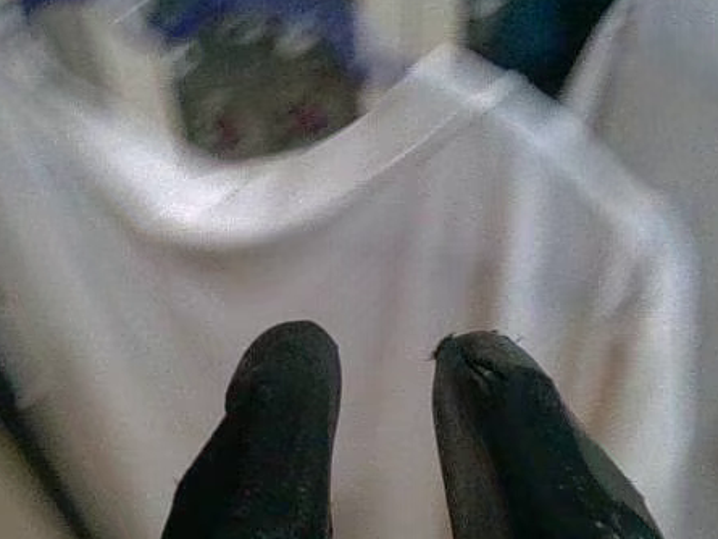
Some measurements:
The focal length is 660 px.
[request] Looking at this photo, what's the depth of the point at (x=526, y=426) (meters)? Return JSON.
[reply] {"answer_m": 0.070}
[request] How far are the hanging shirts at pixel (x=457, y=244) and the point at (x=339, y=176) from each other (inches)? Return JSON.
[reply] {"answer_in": 2.0}
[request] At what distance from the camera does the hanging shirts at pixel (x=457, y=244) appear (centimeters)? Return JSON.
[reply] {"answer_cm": 24.8}
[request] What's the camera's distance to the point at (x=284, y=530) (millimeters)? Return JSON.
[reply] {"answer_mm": 61}
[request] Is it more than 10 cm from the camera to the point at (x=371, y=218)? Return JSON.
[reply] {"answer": true}
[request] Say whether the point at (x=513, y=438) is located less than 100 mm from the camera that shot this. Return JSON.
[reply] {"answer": true}
